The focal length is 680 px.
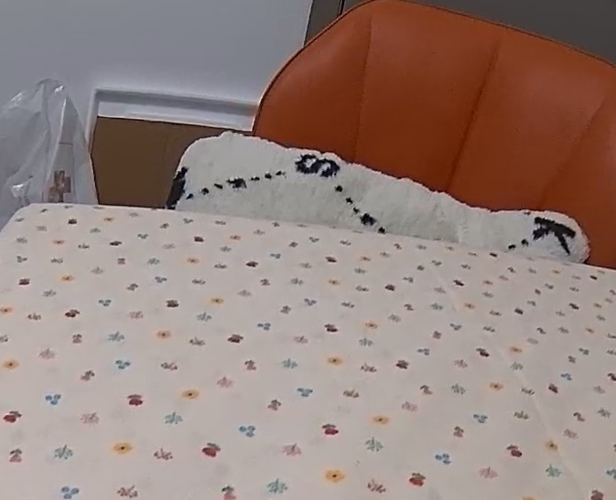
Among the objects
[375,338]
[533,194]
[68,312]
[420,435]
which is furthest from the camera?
[533,194]

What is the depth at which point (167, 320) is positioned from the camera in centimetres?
36.3

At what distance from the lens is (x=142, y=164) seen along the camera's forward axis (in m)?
1.637

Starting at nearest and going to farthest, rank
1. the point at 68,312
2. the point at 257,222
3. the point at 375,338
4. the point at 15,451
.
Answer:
the point at 15,451, the point at 68,312, the point at 375,338, the point at 257,222

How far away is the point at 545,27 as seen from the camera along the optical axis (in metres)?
1.653

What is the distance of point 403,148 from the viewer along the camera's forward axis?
33.92 inches

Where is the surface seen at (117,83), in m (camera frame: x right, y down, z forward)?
(-0.478, -0.434, 1.652)

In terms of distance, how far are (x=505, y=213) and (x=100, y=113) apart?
1164mm

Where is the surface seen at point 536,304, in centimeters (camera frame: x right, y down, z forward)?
(16.1, 3.6, 46.2)

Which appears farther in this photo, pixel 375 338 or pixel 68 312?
pixel 375 338

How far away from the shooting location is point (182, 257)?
43.1 cm

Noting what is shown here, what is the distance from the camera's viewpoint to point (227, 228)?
1.574ft

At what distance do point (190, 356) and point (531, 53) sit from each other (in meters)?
0.675

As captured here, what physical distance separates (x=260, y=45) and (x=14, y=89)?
2.088 feet

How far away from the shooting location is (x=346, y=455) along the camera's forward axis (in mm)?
288

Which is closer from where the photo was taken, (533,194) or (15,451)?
(15,451)

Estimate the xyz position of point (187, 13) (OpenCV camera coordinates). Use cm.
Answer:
(-29.6, -59.1, 159.4)

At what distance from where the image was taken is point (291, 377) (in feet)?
1.099

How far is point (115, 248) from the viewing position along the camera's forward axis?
16.94 inches

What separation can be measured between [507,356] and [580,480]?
4.12 inches

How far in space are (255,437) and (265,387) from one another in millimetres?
37

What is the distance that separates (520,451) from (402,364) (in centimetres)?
8.2

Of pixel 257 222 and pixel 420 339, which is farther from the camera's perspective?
pixel 257 222
